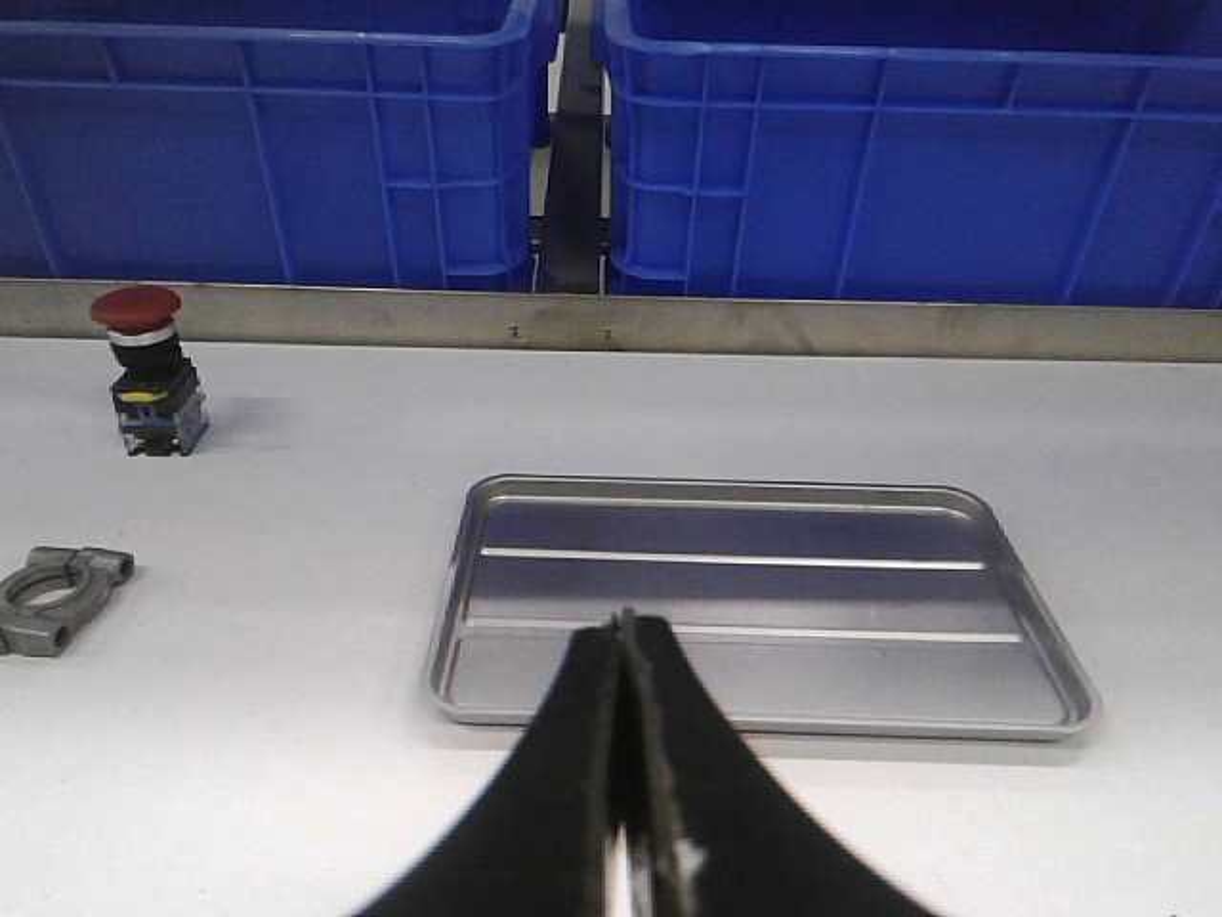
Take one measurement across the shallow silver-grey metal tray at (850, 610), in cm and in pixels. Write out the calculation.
Real span ≈ 23.5 cm
Edges: (445, 598), (1049, 615)
Span in the image = √((1049 - 445)² + (615 - 598)²) = 604 px
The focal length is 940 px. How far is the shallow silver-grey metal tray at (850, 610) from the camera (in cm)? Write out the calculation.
Distance = focal length × real span / span in the image = 940 × 23.5 / 604 = 36.6 cm
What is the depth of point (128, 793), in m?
0.298
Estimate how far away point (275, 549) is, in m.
0.406
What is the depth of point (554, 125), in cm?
77.5
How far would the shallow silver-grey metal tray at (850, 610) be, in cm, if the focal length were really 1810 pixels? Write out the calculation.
Distance = focal length × real span / span in the image = 1810 × 23.5 / 604 = 70.4 cm
